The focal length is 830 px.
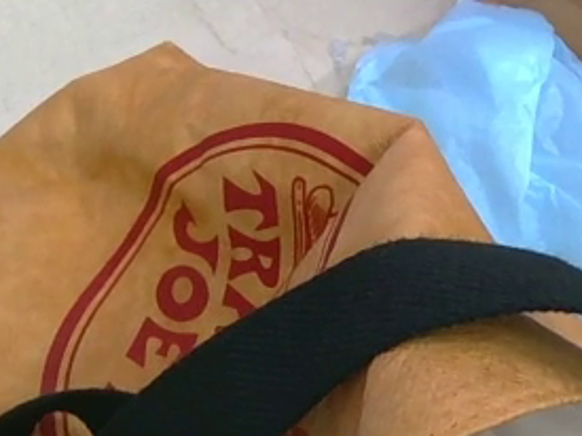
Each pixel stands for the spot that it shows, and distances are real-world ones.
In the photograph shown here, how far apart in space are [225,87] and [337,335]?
146mm

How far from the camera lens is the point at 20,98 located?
1.526 feet

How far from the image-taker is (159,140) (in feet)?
0.980

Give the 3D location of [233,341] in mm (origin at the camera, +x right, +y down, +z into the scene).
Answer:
(-11, 24, 161)

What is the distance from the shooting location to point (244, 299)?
0.268m

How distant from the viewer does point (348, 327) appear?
150 mm

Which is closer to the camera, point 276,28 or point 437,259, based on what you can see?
point 437,259

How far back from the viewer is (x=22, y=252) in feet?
1.135

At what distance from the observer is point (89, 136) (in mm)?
338

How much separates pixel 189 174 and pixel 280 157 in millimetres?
44

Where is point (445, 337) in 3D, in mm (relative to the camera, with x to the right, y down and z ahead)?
(27, 21, 143)

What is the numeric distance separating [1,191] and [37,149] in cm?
2.3

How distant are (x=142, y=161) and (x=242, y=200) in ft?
0.191

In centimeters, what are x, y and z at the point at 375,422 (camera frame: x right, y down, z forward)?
(1.4, 3.3, 13.2)

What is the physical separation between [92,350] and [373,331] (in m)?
0.191

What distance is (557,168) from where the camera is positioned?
0.421 meters

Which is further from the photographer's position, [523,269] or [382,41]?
[382,41]

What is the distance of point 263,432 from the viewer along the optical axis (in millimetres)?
159

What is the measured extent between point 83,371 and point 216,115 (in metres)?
0.111

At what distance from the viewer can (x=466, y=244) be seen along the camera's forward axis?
0.152 m

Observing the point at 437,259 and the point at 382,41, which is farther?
the point at 382,41
